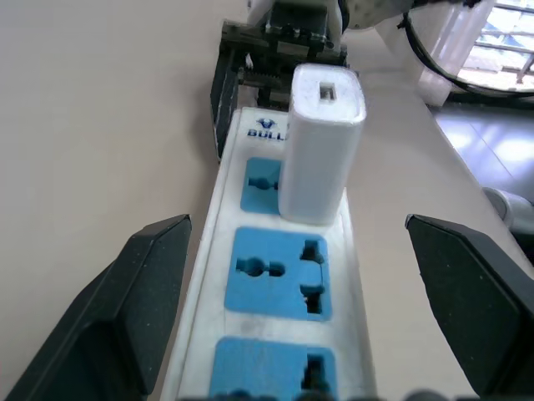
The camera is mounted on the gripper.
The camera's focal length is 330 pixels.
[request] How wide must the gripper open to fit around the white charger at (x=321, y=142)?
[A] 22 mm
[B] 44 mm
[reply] [A] 22 mm
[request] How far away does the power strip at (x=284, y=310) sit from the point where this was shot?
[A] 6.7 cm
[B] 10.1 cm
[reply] [B] 10.1 cm
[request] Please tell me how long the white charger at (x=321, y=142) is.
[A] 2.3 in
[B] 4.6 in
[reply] [A] 2.3 in
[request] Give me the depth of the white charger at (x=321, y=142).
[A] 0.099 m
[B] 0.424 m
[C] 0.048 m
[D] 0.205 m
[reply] [A] 0.099 m
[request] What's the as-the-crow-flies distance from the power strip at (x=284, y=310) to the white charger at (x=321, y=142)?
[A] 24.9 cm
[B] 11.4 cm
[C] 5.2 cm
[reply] [C] 5.2 cm
